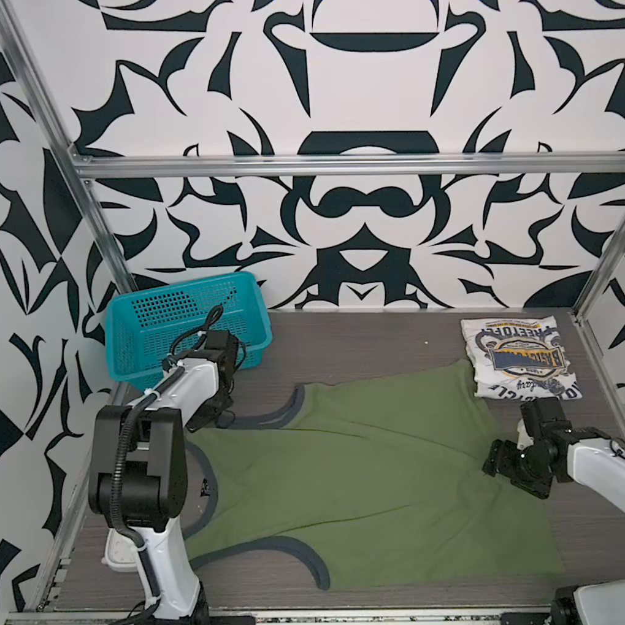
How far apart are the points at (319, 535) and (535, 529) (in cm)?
40.1
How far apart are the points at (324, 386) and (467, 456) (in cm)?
34.5
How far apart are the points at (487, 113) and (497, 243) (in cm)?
32.4
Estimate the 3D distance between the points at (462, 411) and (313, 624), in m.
0.521
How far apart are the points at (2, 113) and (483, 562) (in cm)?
113.7
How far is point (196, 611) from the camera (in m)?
0.667
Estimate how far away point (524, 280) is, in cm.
120.9
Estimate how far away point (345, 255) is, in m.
1.159
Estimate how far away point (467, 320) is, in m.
1.178
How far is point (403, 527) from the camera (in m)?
0.859
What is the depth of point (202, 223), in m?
1.082
